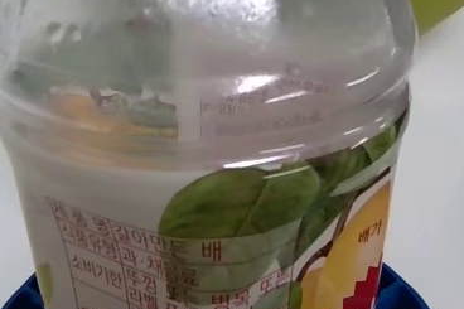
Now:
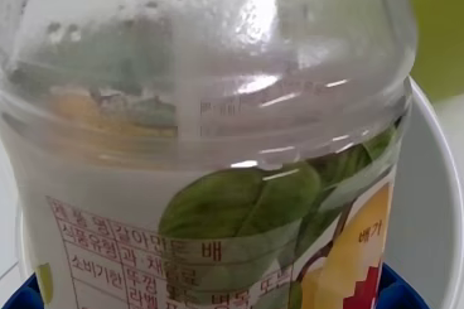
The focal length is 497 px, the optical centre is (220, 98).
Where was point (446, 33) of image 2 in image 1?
out of view
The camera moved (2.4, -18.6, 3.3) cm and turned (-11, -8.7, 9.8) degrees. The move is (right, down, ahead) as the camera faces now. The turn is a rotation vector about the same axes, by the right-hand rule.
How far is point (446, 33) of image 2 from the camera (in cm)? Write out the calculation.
In image 1: out of view, so can't triangulate
Depth ≈ 32.1 cm
